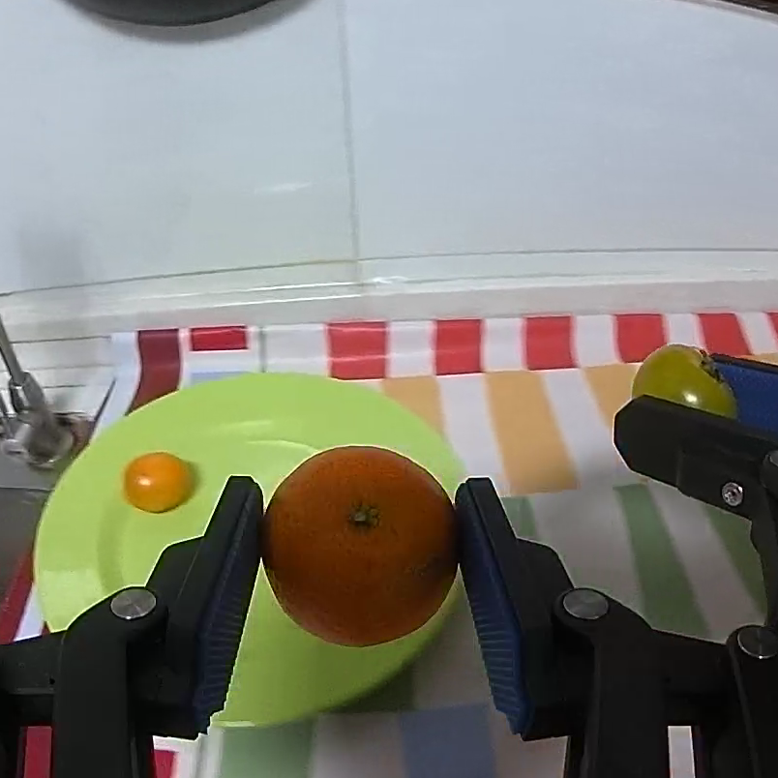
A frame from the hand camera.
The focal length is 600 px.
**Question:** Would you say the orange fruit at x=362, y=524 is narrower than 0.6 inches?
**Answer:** No

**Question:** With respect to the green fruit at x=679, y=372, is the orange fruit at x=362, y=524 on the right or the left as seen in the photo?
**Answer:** left

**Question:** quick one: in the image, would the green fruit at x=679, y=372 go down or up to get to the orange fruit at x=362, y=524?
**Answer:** down

